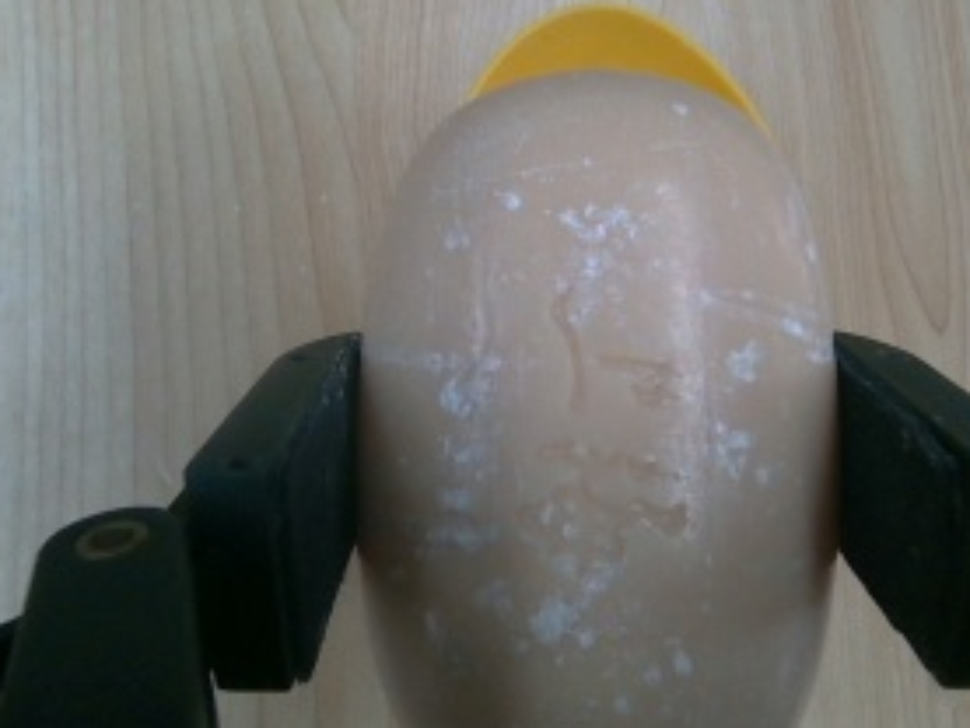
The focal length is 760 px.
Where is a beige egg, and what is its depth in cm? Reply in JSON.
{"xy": [597, 488], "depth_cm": 6.9}
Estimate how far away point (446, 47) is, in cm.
20.1
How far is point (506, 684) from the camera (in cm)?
7.0
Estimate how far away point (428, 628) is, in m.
0.073
